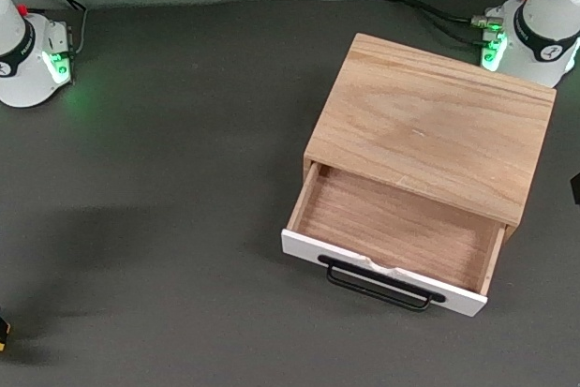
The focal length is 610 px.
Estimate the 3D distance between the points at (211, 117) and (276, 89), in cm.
14.6
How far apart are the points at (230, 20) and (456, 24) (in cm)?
47.8
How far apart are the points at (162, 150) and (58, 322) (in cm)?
39.4
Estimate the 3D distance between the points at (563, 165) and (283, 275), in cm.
58.0
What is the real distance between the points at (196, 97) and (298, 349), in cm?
55.9
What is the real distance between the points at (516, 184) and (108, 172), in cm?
74.6
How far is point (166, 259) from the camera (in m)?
1.138
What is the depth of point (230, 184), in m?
1.186
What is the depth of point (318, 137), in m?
0.970
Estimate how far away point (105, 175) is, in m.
1.200
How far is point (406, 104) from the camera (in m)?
0.982
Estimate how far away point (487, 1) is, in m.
1.309
